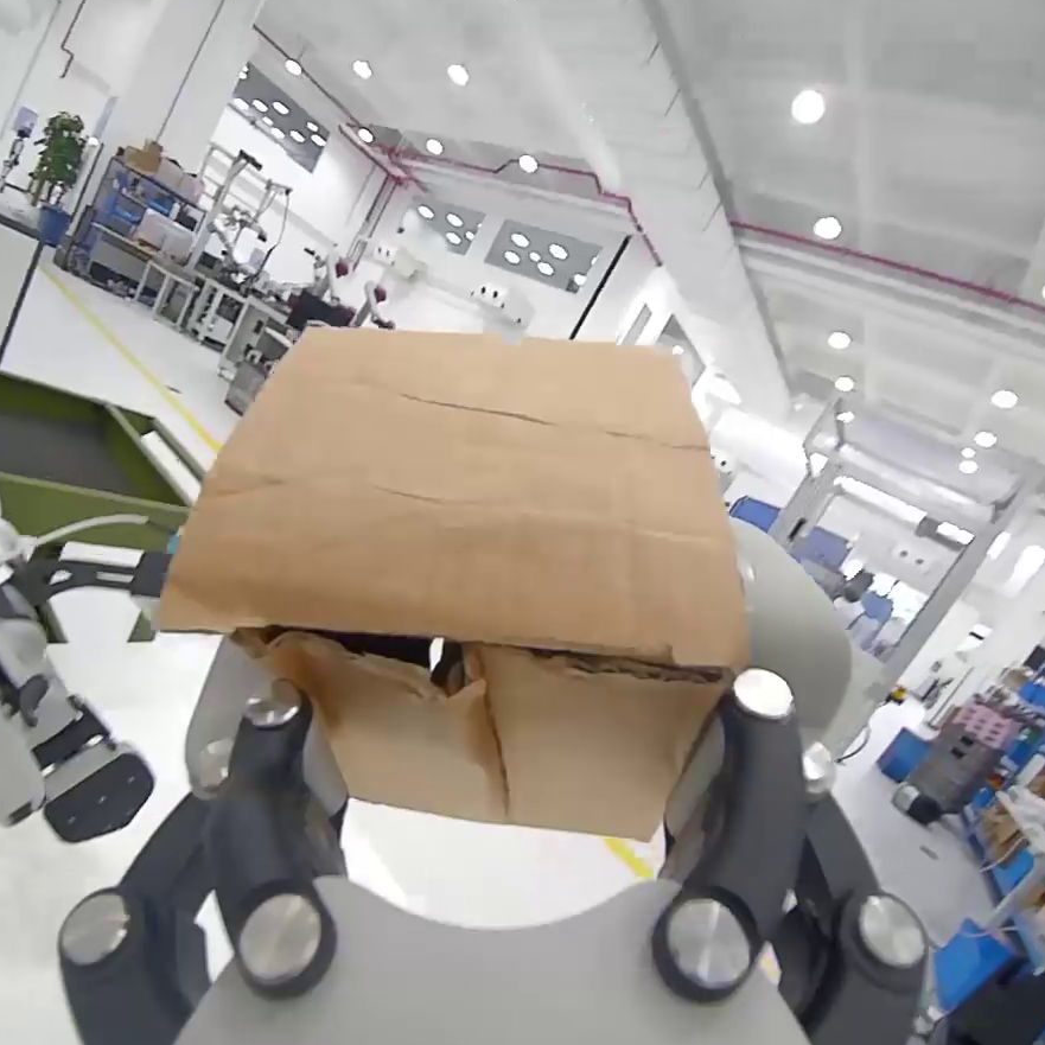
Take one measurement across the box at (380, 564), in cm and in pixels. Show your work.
True span ≈ 8.1 cm
Endpoints: (180, 542), (743, 604)
Span in pixels = √((743 − 180)² + (604 − 542)²) = 566 px
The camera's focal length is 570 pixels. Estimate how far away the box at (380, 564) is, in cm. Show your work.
Depth = focal length × true span ÷ span in pixels = 570 × 8.1 ÷ 566 = 8.2 cm
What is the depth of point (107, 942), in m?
0.06
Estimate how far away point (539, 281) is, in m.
6.28
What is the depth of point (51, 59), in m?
4.46
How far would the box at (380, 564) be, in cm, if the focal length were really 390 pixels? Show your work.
Depth = focal length × true span ÷ span in pixels = 390 × 8.1 ÷ 566 = 5.6 cm
